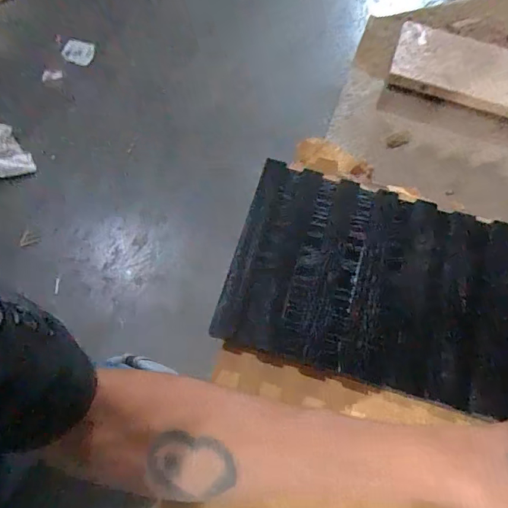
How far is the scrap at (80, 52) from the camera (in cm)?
90.4
